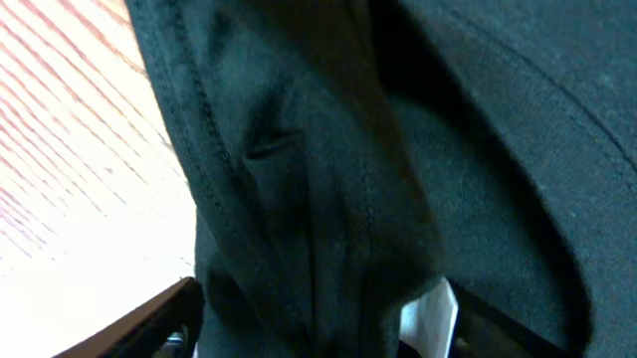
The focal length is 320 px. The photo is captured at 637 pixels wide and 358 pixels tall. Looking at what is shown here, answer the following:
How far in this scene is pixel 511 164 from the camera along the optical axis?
117 mm

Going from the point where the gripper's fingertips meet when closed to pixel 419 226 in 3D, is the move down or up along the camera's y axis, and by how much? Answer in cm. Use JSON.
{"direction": "up", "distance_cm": 1.8}

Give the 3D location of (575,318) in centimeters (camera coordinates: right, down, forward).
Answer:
(9.5, 5.1, 11.6)

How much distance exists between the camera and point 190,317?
8.7 centimetres

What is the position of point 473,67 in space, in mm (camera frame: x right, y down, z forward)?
(57, -40, 116)

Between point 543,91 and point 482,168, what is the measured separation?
0.036m

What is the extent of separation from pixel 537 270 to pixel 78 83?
18.4 cm

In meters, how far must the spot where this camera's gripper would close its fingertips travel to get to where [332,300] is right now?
0.024

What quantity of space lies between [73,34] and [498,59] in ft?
0.512

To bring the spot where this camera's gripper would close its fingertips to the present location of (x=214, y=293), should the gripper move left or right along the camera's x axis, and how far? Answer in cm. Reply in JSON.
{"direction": "left", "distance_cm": 3.6}

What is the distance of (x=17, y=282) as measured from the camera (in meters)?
0.121

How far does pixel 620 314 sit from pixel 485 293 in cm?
4.8

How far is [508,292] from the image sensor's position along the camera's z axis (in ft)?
0.388

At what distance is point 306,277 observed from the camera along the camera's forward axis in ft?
0.385

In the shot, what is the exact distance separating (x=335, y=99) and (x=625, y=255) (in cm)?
11.9

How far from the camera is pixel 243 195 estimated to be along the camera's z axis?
0.117 metres

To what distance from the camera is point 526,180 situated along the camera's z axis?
0.382 feet

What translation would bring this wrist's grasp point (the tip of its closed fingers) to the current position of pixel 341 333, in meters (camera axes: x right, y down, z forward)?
(0.010, 0.021, 0.020)

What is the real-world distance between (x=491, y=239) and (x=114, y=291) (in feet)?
0.468

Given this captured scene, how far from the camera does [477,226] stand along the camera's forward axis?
4.66 inches

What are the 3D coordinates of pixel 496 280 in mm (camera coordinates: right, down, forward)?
(67, 38, 118)

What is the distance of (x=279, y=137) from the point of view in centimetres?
11.8
